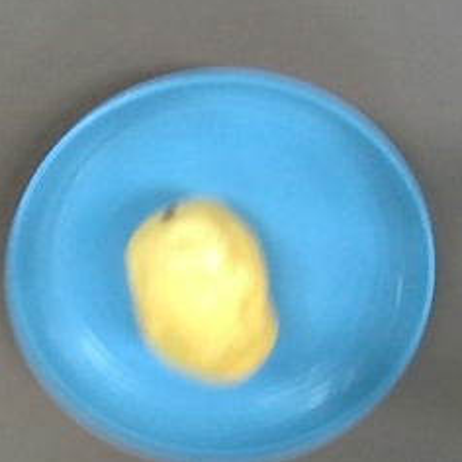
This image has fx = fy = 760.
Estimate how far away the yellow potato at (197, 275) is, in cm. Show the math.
True span ≈ 8.5 cm
Edge pixels: (181, 201), (222, 383)
Span in pixels = sqrt((222 - 181)^2 + (383 - 201)^2) = 187 px
Distance = focal length * true span / span in pixels = 760 * 8.5 / 187 = 34.5 cm
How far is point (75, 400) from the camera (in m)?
0.386
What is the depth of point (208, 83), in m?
0.325
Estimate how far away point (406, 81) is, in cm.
33.7
